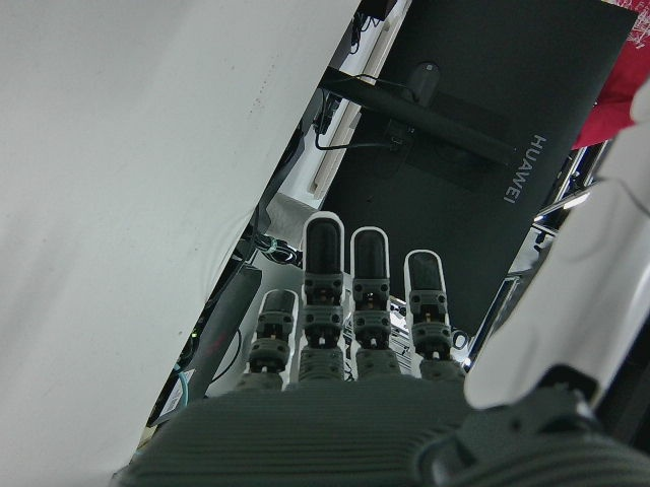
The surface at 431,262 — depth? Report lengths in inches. approximately 8.6 inches
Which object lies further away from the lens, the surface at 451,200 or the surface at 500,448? the surface at 451,200
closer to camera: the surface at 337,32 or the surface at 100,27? the surface at 100,27
